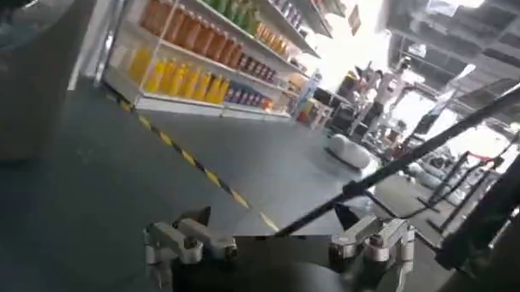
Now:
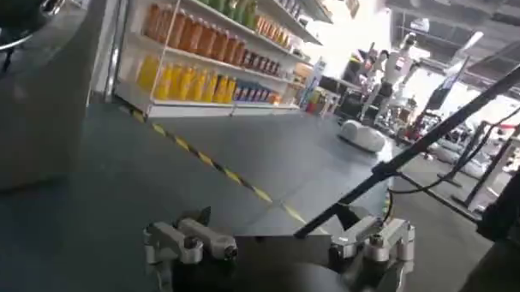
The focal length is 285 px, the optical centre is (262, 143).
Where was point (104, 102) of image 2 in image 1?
[92, 87]
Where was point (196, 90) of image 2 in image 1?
[188, 87]
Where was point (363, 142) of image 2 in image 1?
[349, 158]
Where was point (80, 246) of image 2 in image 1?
[40, 232]
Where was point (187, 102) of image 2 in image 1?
[177, 97]
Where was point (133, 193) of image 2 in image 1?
[106, 184]
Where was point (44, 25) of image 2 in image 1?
[31, 2]
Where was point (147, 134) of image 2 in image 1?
[132, 126]
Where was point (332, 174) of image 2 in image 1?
[314, 186]
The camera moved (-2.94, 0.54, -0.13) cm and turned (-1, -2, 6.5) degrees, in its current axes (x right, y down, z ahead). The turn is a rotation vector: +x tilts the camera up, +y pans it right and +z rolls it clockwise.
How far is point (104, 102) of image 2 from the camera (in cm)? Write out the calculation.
Match in image 1: (92, 87)
Lens distortion: small
With the camera's turn undone = (92, 87) rotated by (1, 2, -6.5) degrees = (99, 102)
Shift in x = 99 - 104 = -5 px, too small to triangulate
Depth ≈ 177.1 cm
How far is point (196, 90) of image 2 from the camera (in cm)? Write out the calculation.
Match in image 1: (188, 87)
Lens distortion: small
With the camera's turn undone = (188, 87) rotated by (1, 2, -6.5) degrees = (192, 90)
Shift in x = 192 - 196 = -4 px, too small to triangulate
Depth ≈ 220.8 cm
